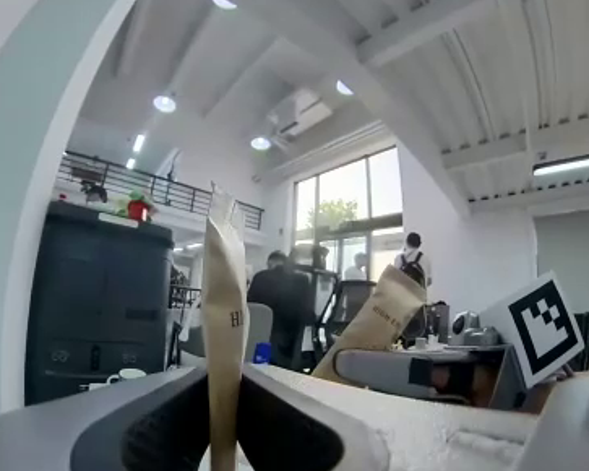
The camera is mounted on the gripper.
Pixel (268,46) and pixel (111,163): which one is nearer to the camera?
pixel (268,46)

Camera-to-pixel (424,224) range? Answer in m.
5.01

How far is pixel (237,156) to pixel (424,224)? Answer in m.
5.20

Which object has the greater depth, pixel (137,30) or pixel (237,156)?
pixel (237,156)

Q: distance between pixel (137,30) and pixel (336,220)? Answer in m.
6.23

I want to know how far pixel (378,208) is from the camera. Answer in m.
5.88

